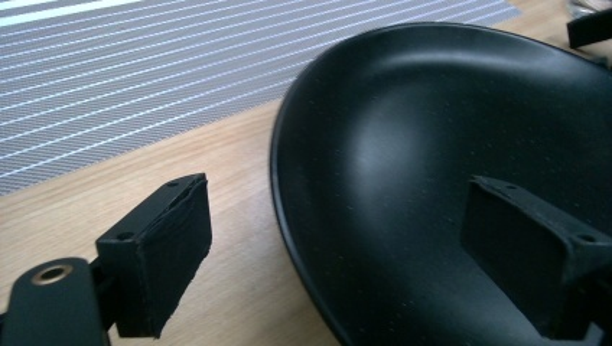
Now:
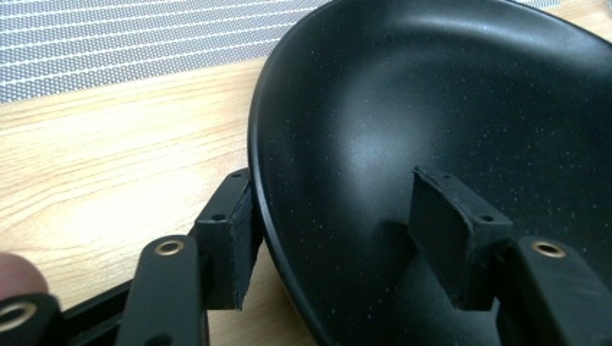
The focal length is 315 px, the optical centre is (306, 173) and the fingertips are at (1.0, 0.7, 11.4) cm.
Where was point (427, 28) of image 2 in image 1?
[409, 62]
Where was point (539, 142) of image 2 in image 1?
[520, 152]
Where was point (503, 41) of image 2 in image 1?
[477, 63]
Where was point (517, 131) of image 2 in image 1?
[500, 145]
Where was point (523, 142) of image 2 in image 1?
[507, 154]
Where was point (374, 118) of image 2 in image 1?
[369, 152]
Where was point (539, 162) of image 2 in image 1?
[525, 170]
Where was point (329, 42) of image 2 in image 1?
[325, 90]
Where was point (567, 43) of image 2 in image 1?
[534, 58]
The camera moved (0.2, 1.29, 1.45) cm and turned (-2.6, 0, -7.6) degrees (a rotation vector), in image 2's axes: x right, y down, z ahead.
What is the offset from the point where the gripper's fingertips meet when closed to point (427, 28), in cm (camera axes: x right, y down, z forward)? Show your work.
Same point in image 1: (409, 62)
Lens distortion: small
Corrected for the turn = (409, 62) rotated by (2.6, 0, 7.6) degrees = (426, 61)
Shift in y = 61 − 28 = 33 px
Pixels from centre = 61 − 173 = -112 px
Depth = (focal length × move down − pixels from centre × move ahead) ÷ shift = (315 × 1.29 − (-112) × 1.45) ÷ 33 = (406.35 − (-162.4)) ÷ 33 = 568.75 ÷ 33 = 17.2 cm
Right of the camera = (x − centre x) × depth ÷ focal length = (427 − 306) × 17.2 ÷ 315 = 6.6 cm
Down from the camera = (y − centre y) × depth ÷ focal length = (28 − 173) × 17.2 ÷ 315 = -7.9 cm
From the fingertips = (right, down, depth) − fingertips = (6.6, -7.9, 17.2) − (1.0, 0.7, 11.4) = (5.6, -8.6, 5.8) cm
Would the fingertips close on that exact spot? no
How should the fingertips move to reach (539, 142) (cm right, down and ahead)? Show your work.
Same point in image 1: (520, 152)
Lens distortion: small, but there's too little parallax to triangulate reliably
Depth ≈ 16.8 cm
Right of the camera ≈ 12.6 cm
Down from the camera ≈ -1.7 cm
From the fingertips = (right, down, depth) − fingertips = (12.6, -1.7, 16.8) − (1.0, 0.7, 11.4) = (11.6, -2.4, 5.4) cm
Would the fingertips close on that exact spot? no
